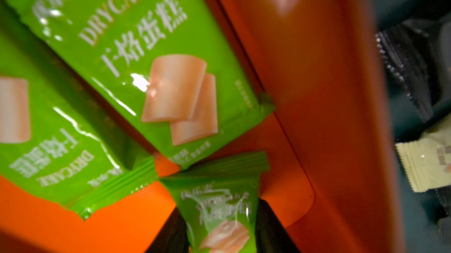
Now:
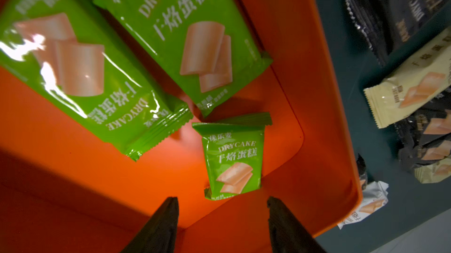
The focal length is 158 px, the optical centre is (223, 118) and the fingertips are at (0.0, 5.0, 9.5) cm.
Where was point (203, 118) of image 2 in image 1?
[177, 174]
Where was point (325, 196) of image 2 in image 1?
out of view
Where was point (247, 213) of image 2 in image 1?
out of view
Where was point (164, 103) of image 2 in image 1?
[118, 158]
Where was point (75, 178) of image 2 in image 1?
[10, 230]
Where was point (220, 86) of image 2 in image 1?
[200, 137]
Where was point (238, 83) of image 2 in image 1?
[225, 135]
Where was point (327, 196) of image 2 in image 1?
out of view
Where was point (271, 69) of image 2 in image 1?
[274, 114]
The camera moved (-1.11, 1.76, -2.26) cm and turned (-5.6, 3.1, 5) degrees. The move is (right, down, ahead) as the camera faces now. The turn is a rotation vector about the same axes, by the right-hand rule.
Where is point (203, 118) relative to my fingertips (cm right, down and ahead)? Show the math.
Match in image 1: (177, 174)
Lens distortion: small, but non-square pixels can throw off triangulation
Depth ≈ 10.9 cm
Right of the camera = (x − centre x) × depth ÷ focal length = (203 − 223) × 10.9 ÷ 158 = -1.4 cm
Down from the camera = (y − centre y) × depth ÷ focal length = (118 − 118) × 10.9 ÷ 158 = 0.0 cm
From the fingertips = (right, down, depth) − fingertips = (-1.4, 0.0, 10.9) − (0.0, 5.0, 9.5) = (-1.4, -5.0, 1.4) cm
Would closing now pinch that exact spot? no
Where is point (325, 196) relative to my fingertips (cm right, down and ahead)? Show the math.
Match in image 1: out of view, so can't triangulate
Depth ≈ 10.0 cm
Right of the camera ≈ 6.4 cm
Down from the camera ≈ 4.6 cm
From the fingertips = (right, down, depth) − fingertips = (6.4, 4.6, 10.0) − (0.0, 5.0, 9.5) = (6.4, -0.4, 0.5) cm
Would closing now pinch that exact spot? no
